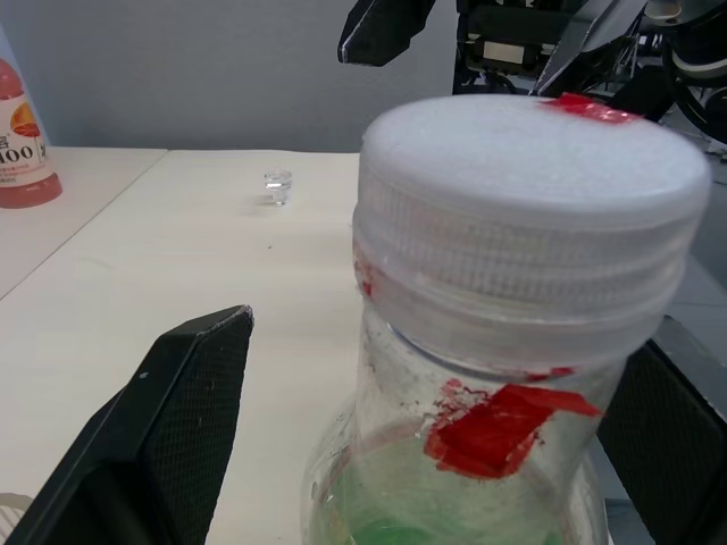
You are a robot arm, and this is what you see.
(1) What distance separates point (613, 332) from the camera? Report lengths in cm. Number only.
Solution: 5.6
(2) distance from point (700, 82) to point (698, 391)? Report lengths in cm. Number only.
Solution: 32.2
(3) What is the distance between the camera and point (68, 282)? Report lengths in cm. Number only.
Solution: 35.7
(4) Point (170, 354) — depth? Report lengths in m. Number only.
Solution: 0.069
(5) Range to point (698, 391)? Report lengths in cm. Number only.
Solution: 6.1
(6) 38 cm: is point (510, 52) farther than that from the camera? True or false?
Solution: False
